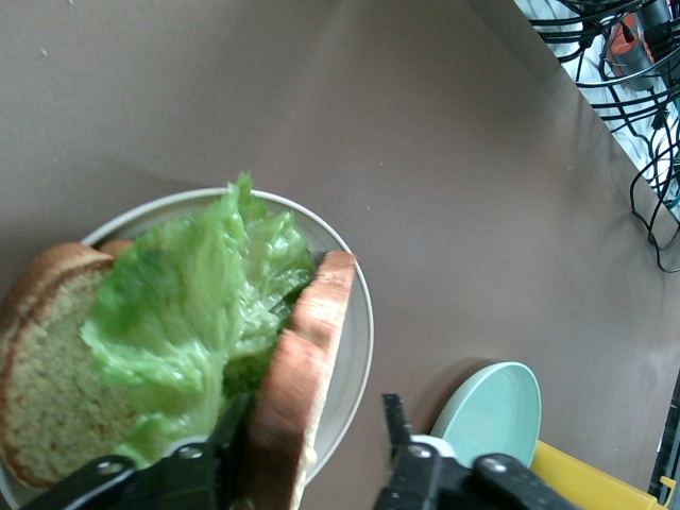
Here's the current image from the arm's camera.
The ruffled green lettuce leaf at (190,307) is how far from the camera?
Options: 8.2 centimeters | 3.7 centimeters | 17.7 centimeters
17.7 centimeters

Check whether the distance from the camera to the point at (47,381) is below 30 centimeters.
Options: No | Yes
Yes

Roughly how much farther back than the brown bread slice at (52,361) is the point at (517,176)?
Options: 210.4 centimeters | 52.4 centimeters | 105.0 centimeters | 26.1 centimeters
26.1 centimeters

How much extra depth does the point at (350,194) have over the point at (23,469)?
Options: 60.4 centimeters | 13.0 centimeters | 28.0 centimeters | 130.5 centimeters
13.0 centimeters

